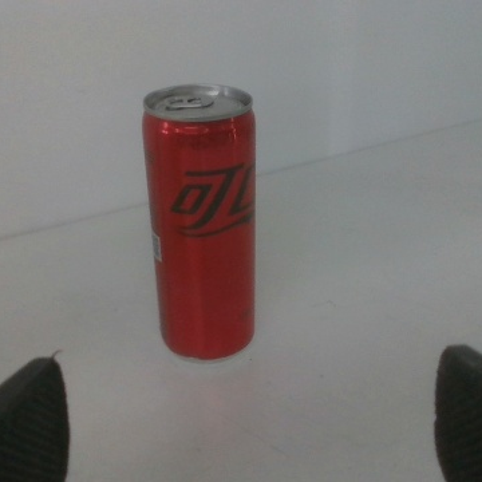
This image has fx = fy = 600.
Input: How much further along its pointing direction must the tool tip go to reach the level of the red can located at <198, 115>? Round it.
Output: Approx. 17 cm.
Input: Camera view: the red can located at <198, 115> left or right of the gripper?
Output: Left.
